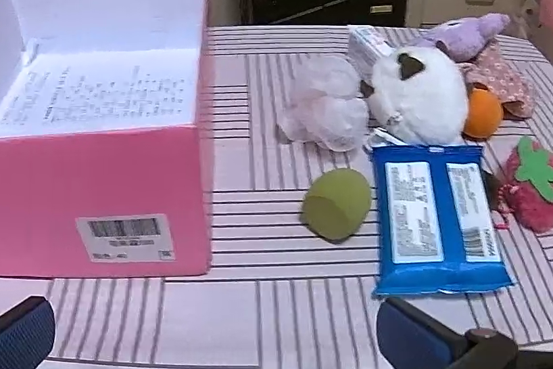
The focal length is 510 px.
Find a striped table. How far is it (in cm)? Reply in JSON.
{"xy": [272, 320], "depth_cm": 27.4}
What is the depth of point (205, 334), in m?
0.27
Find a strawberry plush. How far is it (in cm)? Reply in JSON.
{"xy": [539, 186], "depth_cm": 29.2}
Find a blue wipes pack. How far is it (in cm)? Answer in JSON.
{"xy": [439, 215], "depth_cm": 29.7}
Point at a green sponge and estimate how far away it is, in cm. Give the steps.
Position in the image: (336, 206)
Edge pixels: (318, 235), (356, 171)
Span in pixels = sqrt((356 - 318)^2 + (235 - 171)^2) = 74 px
Physical span ≈ 4.7 cm
Depth = focal length * physical span / span in pixels = 510 * 4.7 / 74 = 32.4 cm
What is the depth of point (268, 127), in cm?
40.5
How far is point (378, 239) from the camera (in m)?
0.31
